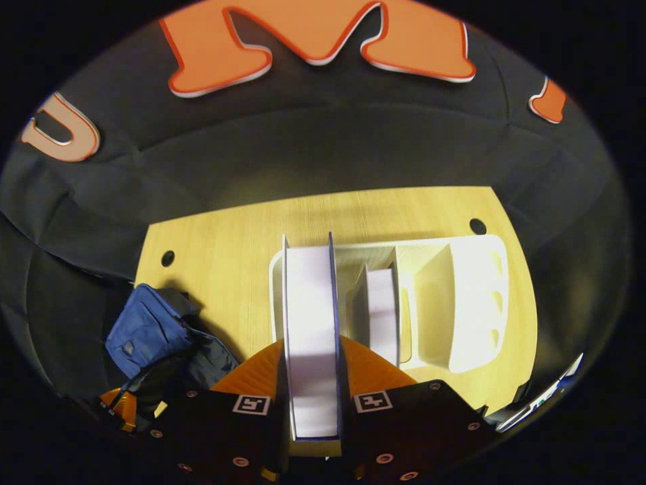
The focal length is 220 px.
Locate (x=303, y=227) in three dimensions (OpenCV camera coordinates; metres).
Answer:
(-0.047, -0.041, 0.510)

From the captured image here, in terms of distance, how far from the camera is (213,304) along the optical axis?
1.447 ft

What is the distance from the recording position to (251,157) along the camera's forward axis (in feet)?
1.128

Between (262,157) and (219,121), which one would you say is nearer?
(219,121)

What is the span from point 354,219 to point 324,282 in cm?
38.0

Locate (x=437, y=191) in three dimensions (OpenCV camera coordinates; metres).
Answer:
(0.316, -0.158, 0.520)

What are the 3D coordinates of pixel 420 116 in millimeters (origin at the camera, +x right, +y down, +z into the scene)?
(153, -217, 253)

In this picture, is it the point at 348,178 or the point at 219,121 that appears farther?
the point at 348,178

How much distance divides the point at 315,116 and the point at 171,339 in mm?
523

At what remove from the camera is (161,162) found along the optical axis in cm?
29.5

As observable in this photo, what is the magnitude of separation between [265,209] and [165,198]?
26.8 centimetres

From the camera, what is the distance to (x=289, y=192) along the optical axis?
1.667 feet

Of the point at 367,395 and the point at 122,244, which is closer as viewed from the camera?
the point at 367,395

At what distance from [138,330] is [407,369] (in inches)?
22.99

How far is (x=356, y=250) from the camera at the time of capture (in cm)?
28.1

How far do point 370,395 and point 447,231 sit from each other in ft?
1.659

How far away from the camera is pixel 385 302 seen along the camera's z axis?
0.200 meters

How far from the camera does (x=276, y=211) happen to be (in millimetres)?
536

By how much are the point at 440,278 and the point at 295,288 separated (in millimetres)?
256

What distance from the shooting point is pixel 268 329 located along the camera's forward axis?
1.358 ft

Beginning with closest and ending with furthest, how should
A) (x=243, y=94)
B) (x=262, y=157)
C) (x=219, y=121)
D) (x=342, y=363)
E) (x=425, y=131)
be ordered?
(x=342, y=363) < (x=243, y=94) < (x=219, y=121) < (x=425, y=131) < (x=262, y=157)

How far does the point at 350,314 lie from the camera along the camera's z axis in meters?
0.394

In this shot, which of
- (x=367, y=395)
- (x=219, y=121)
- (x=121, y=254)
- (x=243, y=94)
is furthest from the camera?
(x=121, y=254)
